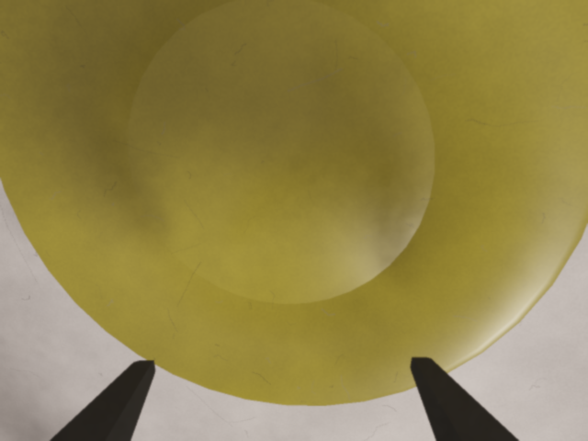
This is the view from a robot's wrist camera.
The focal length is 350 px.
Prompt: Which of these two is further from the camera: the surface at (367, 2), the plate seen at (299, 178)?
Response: the plate seen at (299, 178)

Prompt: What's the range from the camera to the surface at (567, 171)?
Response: 10 cm

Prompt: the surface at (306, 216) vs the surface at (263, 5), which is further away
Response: the surface at (306, 216)

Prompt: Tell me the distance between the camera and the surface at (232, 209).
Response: 14 cm

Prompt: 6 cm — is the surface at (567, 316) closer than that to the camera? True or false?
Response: false

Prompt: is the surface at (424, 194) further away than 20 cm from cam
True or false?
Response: false

